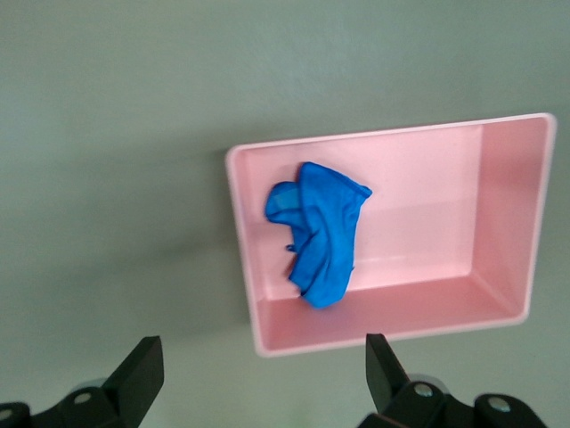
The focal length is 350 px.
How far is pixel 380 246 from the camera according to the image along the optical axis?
475mm

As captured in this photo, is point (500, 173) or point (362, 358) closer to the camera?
point (500, 173)

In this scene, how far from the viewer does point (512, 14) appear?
390 millimetres

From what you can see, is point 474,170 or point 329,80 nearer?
point 329,80

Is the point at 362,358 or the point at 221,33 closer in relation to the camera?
the point at 221,33

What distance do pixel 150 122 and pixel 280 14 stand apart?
0.621ft

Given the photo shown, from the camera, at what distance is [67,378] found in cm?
50.3

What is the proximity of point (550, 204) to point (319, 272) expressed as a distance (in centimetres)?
33.4

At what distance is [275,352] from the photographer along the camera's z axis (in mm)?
399

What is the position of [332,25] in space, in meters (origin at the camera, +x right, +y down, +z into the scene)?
(0.051, -0.211, 0.381)

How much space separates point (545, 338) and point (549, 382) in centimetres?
9.4

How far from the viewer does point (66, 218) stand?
1.406ft

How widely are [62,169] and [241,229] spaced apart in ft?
0.79

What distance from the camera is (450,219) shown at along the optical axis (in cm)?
46.8

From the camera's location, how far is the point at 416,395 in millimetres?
101

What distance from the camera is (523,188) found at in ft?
1.23

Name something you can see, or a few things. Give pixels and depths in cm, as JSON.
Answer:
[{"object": "pink bin", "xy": [427, 303], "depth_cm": 45.2}]

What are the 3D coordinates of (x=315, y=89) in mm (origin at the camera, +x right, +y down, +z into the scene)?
(33, -147, 401)
